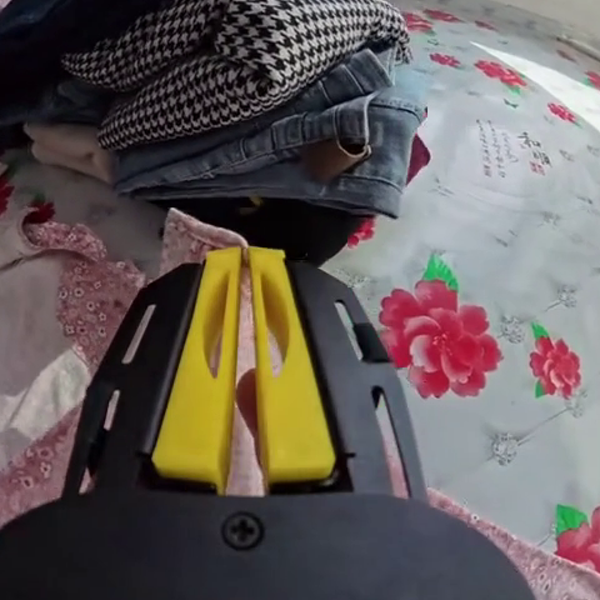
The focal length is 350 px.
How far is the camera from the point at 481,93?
0.638m

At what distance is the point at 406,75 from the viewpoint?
277 millimetres

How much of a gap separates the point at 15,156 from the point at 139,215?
15.15 inches

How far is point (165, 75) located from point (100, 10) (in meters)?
0.092

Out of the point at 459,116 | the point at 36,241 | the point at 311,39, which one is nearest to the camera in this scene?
the point at 311,39

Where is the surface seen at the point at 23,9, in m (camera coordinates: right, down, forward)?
(-0.285, -0.311, 0.209)

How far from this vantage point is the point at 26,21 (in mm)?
205

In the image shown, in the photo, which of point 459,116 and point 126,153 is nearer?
point 126,153

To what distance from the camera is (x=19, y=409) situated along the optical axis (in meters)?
0.281

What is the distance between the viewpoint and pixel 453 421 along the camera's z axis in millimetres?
328

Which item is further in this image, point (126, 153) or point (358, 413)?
point (126, 153)

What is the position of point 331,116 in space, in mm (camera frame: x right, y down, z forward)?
(27, -131, 233)

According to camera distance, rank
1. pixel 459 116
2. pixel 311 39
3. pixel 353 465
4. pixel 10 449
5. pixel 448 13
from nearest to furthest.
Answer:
pixel 353 465
pixel 311 39
pixel 10 449
pixel 459 116
pixel 448 13

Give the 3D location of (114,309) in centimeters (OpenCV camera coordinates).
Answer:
(-20.1, 1.4, 34.6)

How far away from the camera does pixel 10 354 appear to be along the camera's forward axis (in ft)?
1.010

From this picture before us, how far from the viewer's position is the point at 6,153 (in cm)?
50.7

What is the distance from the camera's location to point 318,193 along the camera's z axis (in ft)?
0.872

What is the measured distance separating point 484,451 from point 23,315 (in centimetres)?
52.5

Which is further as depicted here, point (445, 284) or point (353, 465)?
point (445, 284)

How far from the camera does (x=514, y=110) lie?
24.12 inches

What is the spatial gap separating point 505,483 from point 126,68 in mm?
546

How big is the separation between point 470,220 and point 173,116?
0.402 meters

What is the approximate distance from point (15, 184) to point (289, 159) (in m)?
0.542
